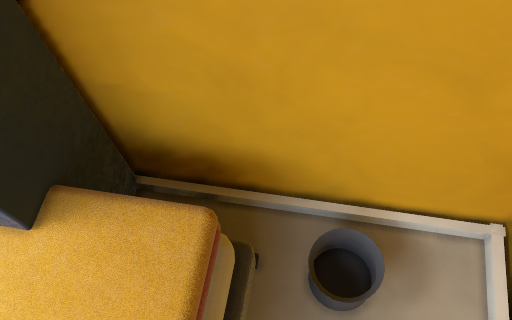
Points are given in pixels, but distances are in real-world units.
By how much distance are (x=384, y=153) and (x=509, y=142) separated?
0.405m

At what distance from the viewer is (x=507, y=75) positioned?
3.970 feet

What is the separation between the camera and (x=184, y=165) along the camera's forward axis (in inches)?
82.45

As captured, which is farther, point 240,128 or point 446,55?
point 240,128

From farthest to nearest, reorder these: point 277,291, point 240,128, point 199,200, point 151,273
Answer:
point 199,200 > point 277,291 > point 240,128 > point 151,273

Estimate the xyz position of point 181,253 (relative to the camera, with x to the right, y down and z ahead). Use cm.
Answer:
(-22.4, 28.1, 136.4)

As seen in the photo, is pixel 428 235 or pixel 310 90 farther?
pixel 428 235

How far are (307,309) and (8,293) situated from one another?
1162 millimetres

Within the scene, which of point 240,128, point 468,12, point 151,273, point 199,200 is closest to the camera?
point 468,12

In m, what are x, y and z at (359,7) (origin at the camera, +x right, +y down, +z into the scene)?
(0.250, -0.369, 1.098)

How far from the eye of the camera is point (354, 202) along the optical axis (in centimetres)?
211.7

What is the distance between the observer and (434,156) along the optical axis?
1.635m

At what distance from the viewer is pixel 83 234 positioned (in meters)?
1.413

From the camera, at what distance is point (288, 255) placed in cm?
207.2

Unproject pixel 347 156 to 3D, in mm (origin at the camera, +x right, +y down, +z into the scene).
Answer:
(352, -13, 1748)

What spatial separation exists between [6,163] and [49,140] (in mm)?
204

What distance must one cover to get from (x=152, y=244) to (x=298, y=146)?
67.7cm

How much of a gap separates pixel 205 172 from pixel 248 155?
318mm

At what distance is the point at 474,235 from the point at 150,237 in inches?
57.06

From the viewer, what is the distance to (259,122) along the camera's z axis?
1.645 m

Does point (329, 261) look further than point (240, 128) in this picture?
Yes

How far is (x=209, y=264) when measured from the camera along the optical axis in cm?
145.1

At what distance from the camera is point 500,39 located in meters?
1.106
